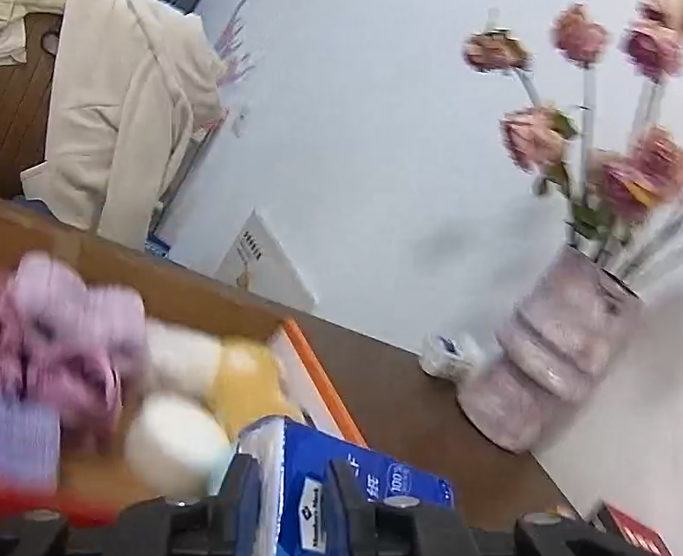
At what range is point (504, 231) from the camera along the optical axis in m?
0.979

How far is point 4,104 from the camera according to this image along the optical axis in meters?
0.925

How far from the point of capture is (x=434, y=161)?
1.160 m

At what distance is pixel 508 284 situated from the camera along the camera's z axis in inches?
36.99

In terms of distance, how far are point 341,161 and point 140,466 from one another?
111.8cm

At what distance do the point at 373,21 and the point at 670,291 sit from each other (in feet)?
3.466

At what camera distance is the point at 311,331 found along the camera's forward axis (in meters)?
0.712

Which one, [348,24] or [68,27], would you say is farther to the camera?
[348,24]

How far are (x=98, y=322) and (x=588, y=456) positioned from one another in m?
0.613

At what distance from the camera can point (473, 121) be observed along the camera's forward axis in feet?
3.632

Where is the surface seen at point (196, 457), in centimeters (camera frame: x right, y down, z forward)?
(-8.2, 10.2, 35.3)

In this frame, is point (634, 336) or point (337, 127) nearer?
point (634, 336)

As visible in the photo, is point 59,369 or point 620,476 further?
point 620,476

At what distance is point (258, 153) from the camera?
5.688 feet

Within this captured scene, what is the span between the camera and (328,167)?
1.432m

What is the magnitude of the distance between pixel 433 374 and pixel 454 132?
51.2cm

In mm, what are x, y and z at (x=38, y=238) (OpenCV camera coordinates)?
(-196, -27, 388)
